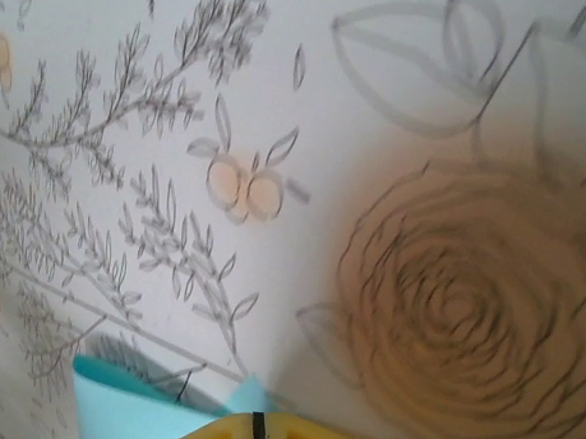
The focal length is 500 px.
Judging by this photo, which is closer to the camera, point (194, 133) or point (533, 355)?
point (533, 355)

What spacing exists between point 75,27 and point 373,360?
0.345 ft

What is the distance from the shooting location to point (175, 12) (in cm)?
9.8

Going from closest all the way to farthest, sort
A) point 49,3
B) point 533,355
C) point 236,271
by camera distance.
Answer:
point 533,355 < point 236,271 < point 49,3

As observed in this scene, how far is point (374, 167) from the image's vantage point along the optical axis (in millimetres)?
74

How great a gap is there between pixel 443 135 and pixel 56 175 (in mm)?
111

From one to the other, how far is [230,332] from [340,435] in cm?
3.0

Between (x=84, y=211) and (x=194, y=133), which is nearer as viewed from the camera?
(x=194, y=133)

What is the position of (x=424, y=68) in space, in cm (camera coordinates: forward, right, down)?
(6.8, 1.7, -2.0)

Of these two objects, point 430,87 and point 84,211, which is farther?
point 84,211

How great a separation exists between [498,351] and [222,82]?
6.3 centimetres

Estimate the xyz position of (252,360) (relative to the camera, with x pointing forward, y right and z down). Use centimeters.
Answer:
(9.5, -0.8, 2.7)

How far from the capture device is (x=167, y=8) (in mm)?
99

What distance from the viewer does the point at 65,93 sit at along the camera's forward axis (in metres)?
0.128

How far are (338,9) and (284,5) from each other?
0.035 feet

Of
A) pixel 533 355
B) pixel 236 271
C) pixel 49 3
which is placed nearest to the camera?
pixel 533 355

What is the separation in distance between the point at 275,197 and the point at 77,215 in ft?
0.236

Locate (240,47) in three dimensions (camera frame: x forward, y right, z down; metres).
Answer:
(0.088, -0.009, -0.030)

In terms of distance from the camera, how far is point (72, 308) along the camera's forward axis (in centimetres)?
14.1

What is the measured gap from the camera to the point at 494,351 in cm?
6.6

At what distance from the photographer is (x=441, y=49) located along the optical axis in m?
0.066

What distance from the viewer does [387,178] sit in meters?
0.073

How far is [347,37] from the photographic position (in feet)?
0.244
